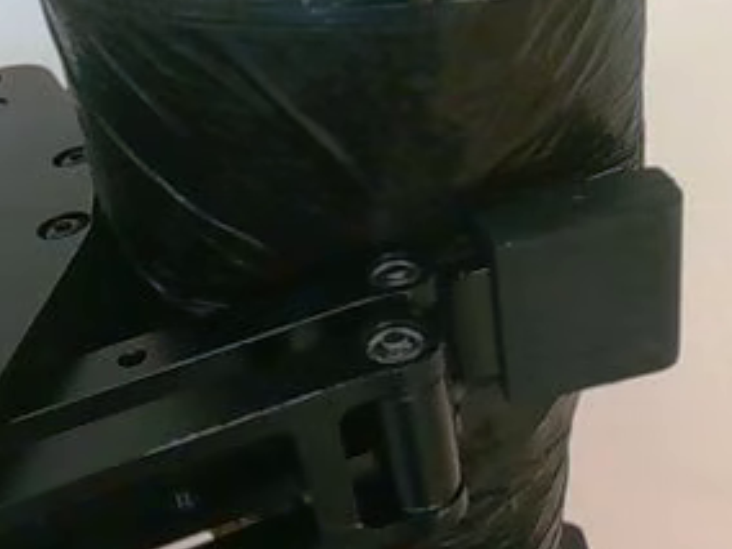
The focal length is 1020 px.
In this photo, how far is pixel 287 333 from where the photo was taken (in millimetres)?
93

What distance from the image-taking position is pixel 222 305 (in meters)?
0.091

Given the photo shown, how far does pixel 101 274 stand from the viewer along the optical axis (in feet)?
0.303

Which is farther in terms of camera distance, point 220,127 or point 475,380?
point 475,380

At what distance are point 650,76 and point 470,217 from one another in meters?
0.156

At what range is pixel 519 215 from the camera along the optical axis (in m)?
0.095

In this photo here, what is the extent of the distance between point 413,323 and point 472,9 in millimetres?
28

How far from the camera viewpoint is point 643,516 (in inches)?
11.43

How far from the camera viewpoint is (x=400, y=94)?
0.239ft

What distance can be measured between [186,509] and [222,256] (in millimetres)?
23

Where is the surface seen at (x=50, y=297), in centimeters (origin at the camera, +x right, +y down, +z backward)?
(-2.7, 0.2, -8.6)

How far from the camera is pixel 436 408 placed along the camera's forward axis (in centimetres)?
9.0

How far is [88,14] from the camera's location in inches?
3.32

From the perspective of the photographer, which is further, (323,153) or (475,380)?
(475,380)

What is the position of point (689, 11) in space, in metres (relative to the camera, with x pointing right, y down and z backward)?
(0.071, -0.058, -0.227)

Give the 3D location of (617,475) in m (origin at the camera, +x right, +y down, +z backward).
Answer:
(0.072, 0.058, -0.287)

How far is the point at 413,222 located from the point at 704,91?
161 mm

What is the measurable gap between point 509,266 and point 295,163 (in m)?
0.026

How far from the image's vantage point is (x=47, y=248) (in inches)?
3.64

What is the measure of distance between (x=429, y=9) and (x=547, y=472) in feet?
0.210
